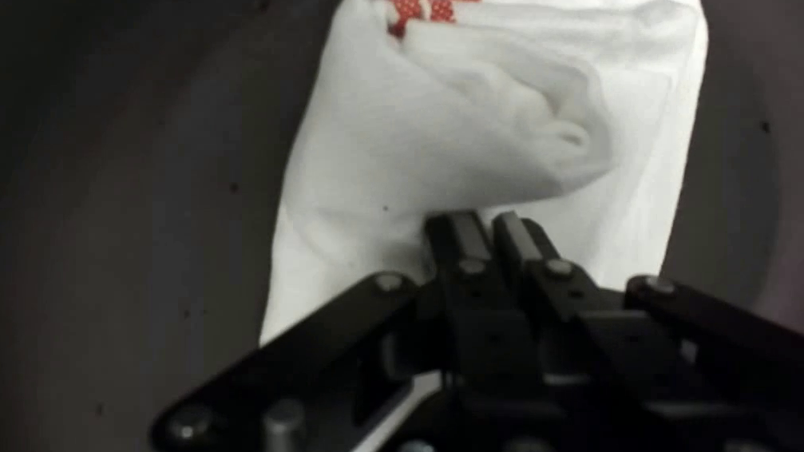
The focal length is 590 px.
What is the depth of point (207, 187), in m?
0.172
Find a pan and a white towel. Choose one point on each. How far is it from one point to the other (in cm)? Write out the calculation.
Pan: pixel (98, 207), depth ≈ 16.6 cm
White towel: pixel (409, 136), depth ≈ 15.2 cm
Offset across the image ≈ 8.9 cm
Depth offset = 16.6 - 15.2 = 1.4 cm
Total distance = sqrt(offset across the image^2 + depth offset^2) = sqrt(8.9^2 + 1.4^2) = 9.0 cm
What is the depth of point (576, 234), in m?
0.166
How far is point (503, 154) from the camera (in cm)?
15.2
